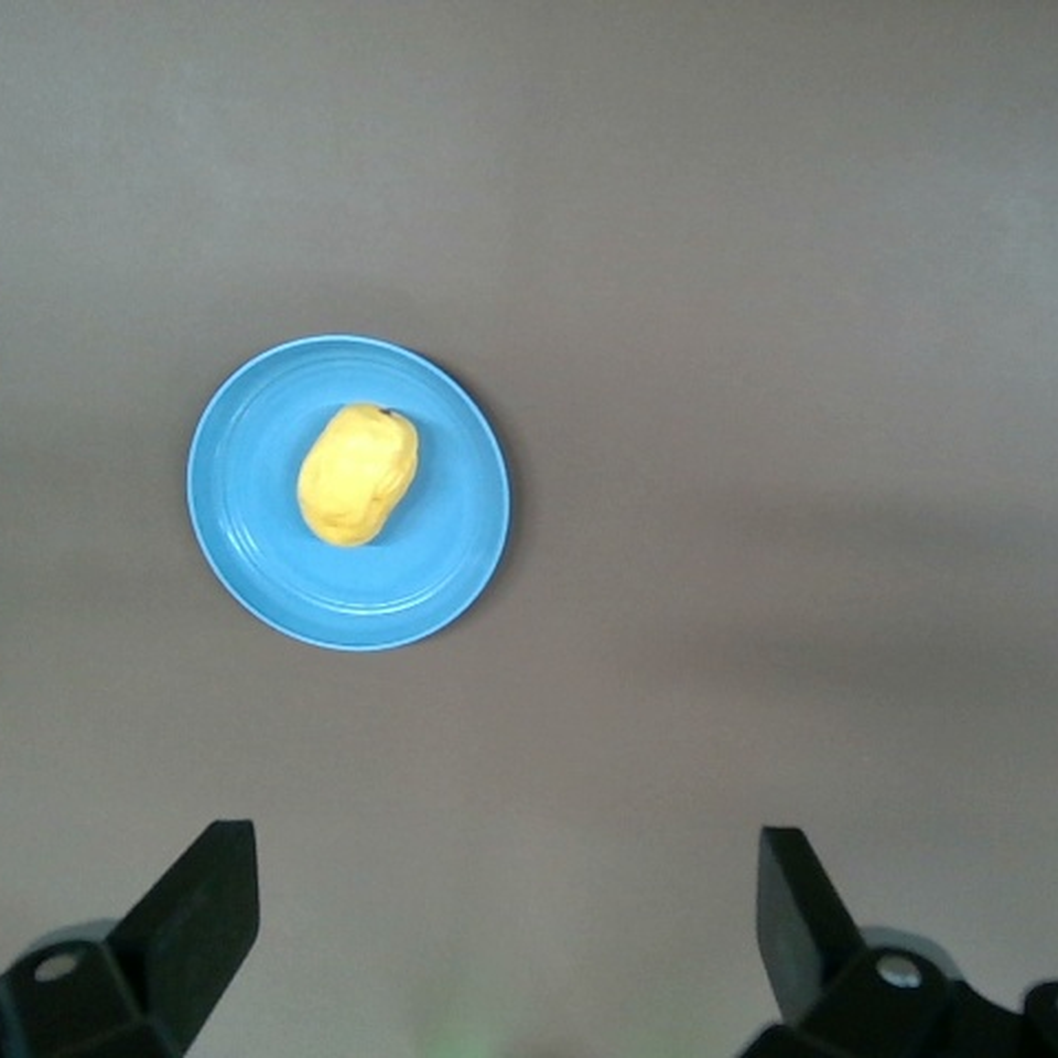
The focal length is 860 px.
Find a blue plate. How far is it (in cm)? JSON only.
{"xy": [386, 594], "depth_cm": 55.9}
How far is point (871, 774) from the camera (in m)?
0.591
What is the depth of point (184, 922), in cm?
12.1
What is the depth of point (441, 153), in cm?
49.9
